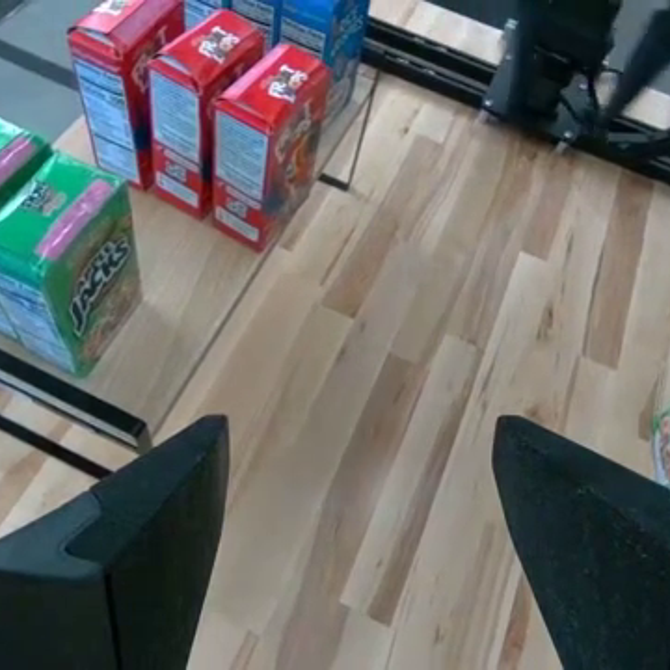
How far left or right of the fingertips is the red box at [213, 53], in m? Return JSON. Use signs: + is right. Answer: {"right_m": -0.073}
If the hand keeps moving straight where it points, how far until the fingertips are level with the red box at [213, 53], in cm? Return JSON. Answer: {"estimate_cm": 30.4}
